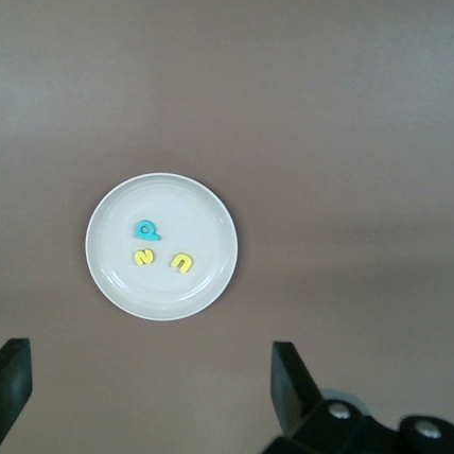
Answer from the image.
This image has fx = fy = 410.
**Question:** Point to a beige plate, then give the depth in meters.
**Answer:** (112,276), 0.557 metres

